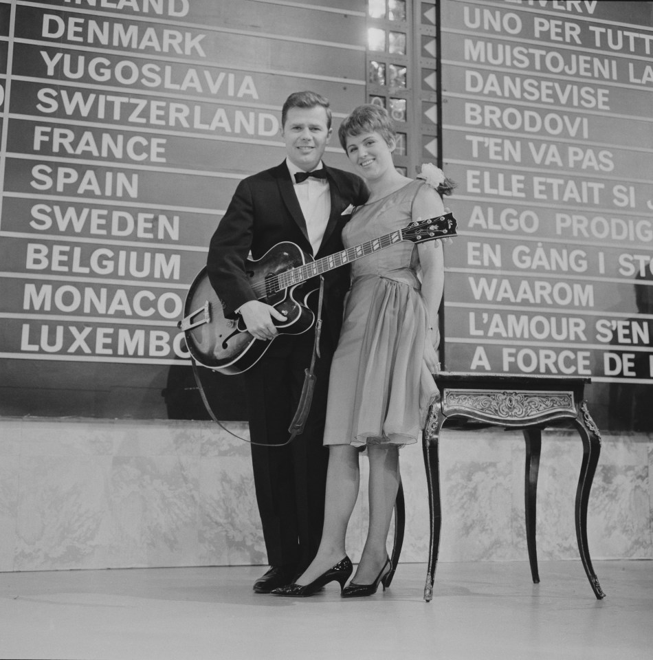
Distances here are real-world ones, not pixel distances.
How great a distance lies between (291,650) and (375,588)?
36.3 inches

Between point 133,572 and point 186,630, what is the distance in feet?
4.68

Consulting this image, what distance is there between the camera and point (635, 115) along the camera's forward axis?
13.7 feet

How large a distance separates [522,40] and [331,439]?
2564mm

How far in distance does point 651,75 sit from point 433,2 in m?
1.23

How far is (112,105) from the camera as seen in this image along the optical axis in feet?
11.6

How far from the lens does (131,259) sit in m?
3.44

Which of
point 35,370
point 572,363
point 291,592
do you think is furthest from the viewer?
point 572,363

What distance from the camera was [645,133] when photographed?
4.16 metres

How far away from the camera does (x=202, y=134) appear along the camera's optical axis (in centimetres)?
360

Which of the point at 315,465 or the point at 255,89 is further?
the point at 255,89

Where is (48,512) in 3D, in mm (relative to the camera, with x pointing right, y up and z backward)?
(-1103, -724, -3213)

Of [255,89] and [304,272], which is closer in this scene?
[304,272]

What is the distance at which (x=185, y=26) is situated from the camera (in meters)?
3.68

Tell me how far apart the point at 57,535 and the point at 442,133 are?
247 cm

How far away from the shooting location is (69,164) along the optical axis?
344 centimetres

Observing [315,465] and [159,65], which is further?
[159,65]

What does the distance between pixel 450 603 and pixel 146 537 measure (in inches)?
58.2

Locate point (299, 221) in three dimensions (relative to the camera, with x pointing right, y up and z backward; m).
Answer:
(-0.09, 0.36, -2.69)

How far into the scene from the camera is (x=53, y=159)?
3426 mm

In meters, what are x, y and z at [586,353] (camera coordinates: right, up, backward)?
(1.25, -0.11, -3.88)

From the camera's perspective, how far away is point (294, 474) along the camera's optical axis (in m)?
2.64

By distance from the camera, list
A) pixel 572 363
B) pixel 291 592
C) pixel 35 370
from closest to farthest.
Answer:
pixel 291 592, pixel 35 370, pixel 572 363
